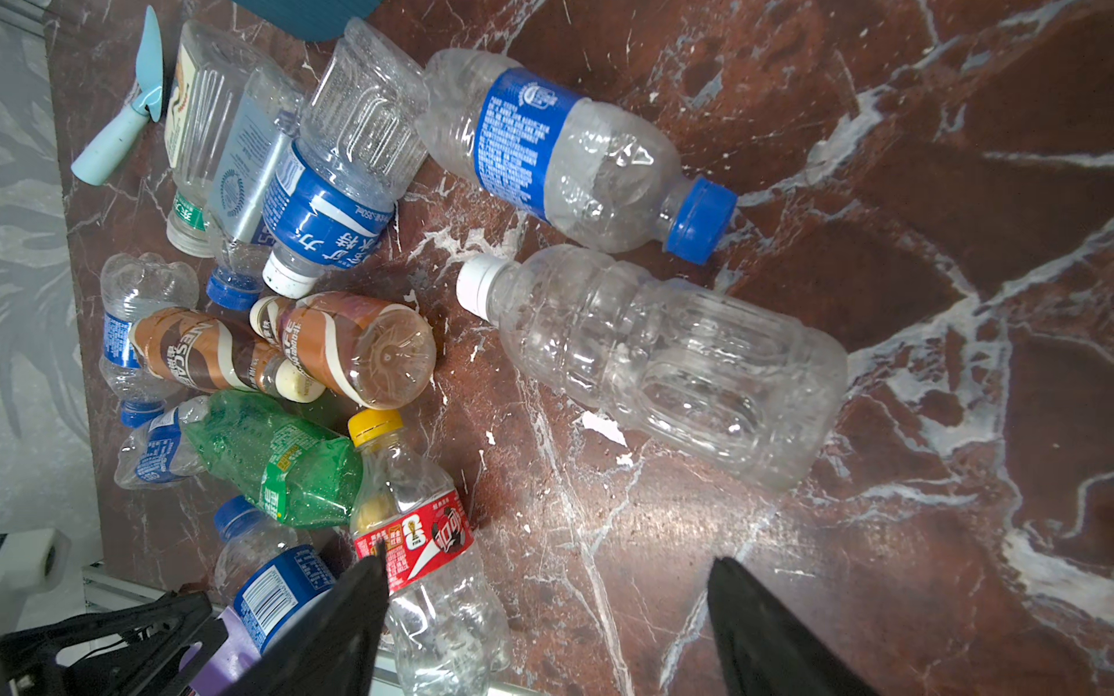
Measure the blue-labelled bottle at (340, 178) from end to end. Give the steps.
Actual span ≈ 16.1 cm
Opposite edges: (281, 294), (404, 54)
Apparent span = sqrt((404 - 281)^2 + (294 - 54)^2) = 270 px
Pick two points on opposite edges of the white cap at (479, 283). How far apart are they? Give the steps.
Actual span ≈ 2.8 cm
Opposite edges: (469, 311), (490, 255)
Apparent span = sqrt((490 - 469)^2 + (311 - 255)^2) = 60 px
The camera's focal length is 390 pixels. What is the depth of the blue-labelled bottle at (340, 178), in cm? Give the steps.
Distance = focal length * actual span / apparent span = 390 * 16.1 / 270 = 23.3 cm
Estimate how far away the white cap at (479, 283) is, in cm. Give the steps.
Distance = focal length * actual span / apparent span = 390 * 2.8 / 60 = 18.2 cm
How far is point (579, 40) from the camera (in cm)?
21.2
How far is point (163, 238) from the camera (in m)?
0.413
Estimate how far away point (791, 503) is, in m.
0.178
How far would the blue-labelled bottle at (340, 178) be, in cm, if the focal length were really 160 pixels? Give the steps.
Distance = focal length * actual span / apparent span = 160 * 16.1 / 270 = 9.5 cm
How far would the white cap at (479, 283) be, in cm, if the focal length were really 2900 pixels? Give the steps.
Distance = focal length * actual span / apparent span = 2900 * 2.8 / 60 = 135.3 cm
